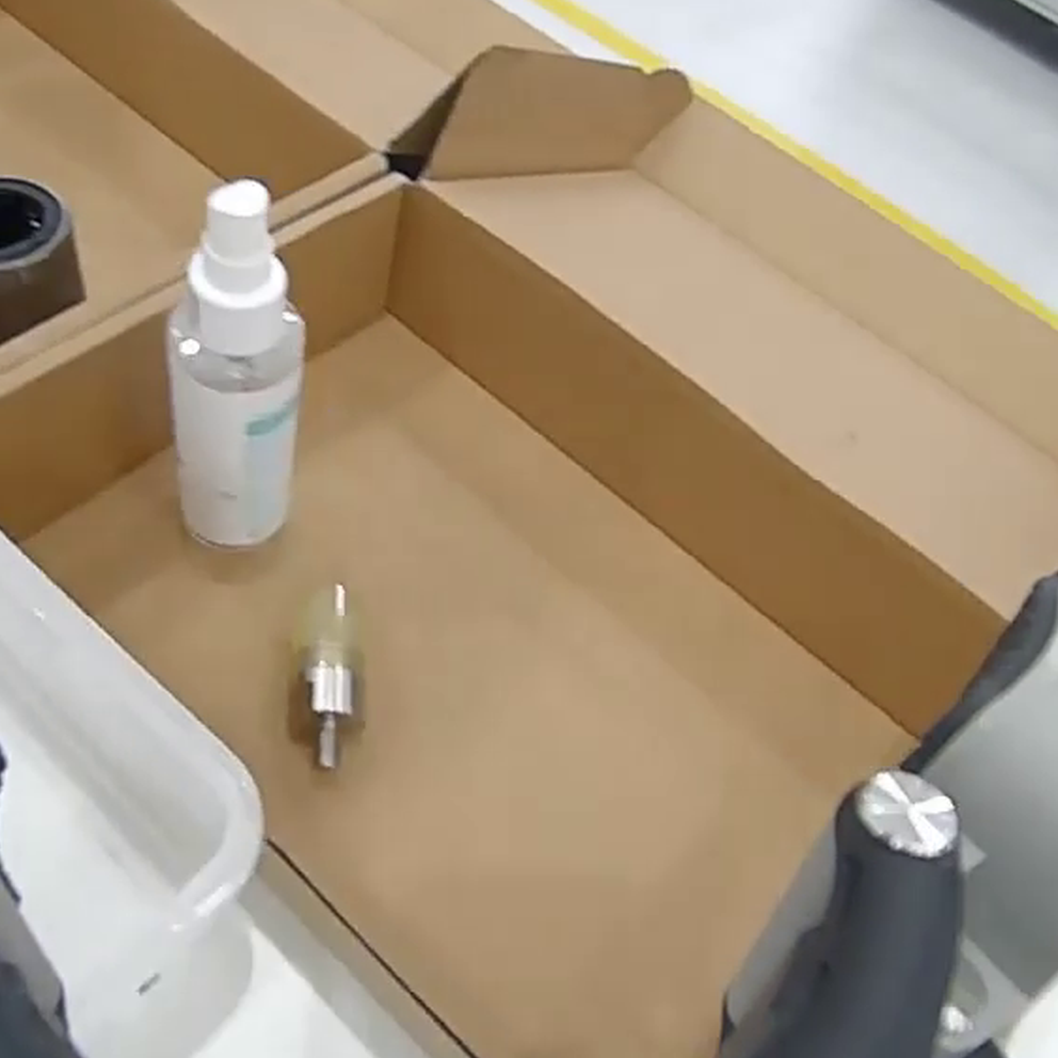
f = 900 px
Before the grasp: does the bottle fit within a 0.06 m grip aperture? Yes.
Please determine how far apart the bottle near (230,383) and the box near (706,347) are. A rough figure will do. 0.19 m.
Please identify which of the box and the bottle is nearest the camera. The bottle.
